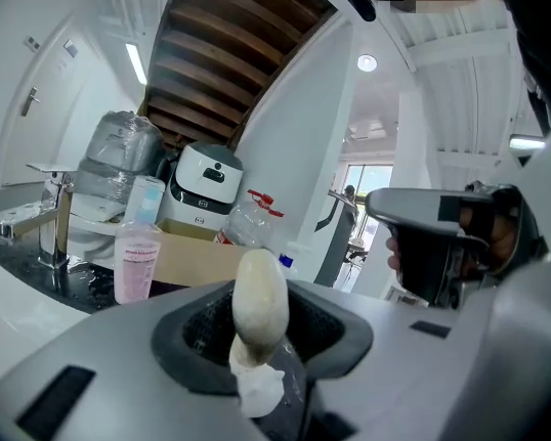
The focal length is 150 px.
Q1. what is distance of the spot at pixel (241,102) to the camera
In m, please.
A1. ~1.373 m

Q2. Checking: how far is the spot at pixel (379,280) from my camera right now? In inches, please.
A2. ~41.5 in

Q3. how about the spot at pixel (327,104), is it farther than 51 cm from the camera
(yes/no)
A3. yes

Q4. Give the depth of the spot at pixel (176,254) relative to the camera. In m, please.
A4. ~0.496 m

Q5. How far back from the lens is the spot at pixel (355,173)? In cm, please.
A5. ~749.8 cm

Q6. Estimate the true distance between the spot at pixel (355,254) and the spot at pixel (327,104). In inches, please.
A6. ~99.7 in

